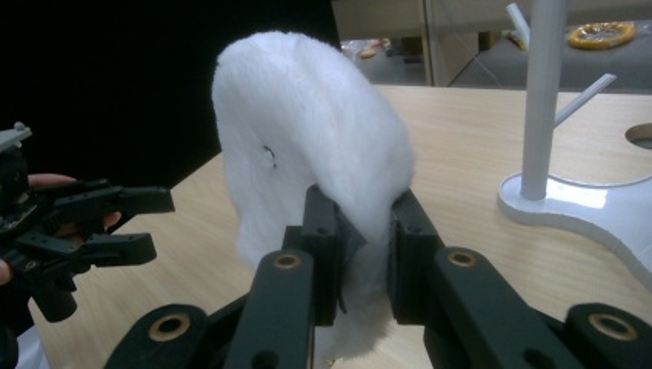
Depth estimate for point (236, 77), please.
[a] 4 in
[b] 3 in
[c] 6 in
Answer:
a
Looking at this photo, what's the depth of point (520, 45)?
[a] 81 in
[b] 22 in
[c] 12 in
[d] 42 in
Answer:
a
which is nearer, point (622, 179) or point (385, 36)
[a] point (622, 179)
[b] point (385, 36)
Answer:
a
Tell me how far it is between point (622, 179) and point (262, 186).
[a] 7 in
[b] 13 in
Answer:
b
How do point (243, 240) and point (580, 125) compare, which is closer to the camera?
[a] point (580, 125)
[b] point (243, 240)
Answer:
b
